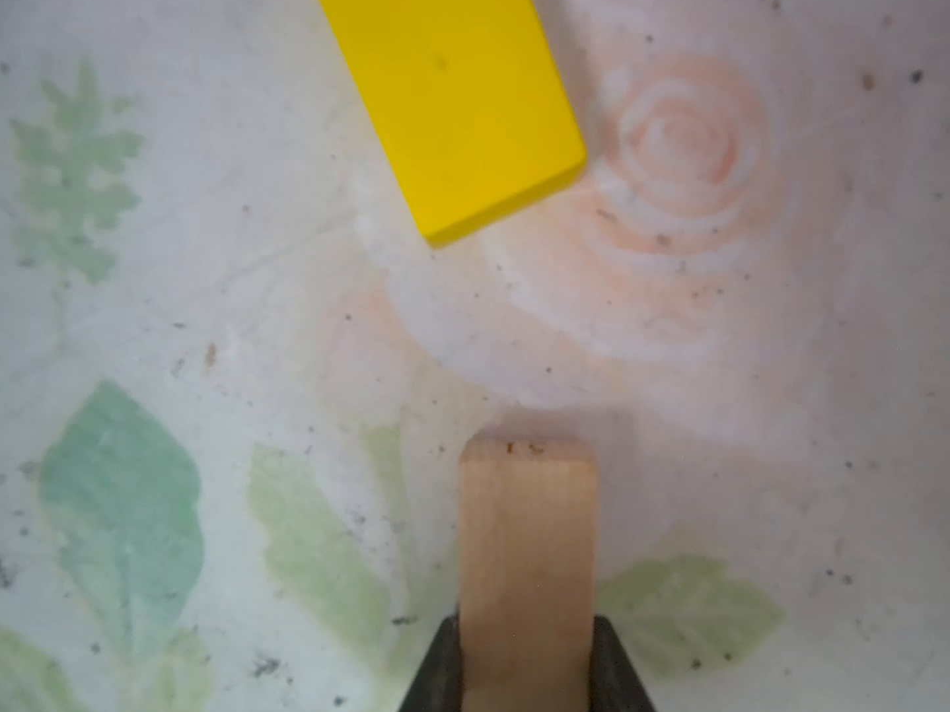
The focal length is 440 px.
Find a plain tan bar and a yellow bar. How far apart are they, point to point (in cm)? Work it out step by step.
Plain tan bar: at (526, 553), depth ~ 7.9 cm
Yellow bar: at (452, 94), depth ~ 6.9 cm
Offset in the image plane ~ 7.1 cm
Depth offset = 7.9 - 6.9 = 1.0 cm
Straight-line distance = sqrt(offset in the image plane**2 + depth offset**2) = sqrt(7.1**2 + 1.0**2) = 7.2 cm
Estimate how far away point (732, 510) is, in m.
0.098
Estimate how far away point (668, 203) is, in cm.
8.8
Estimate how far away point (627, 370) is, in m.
0.092
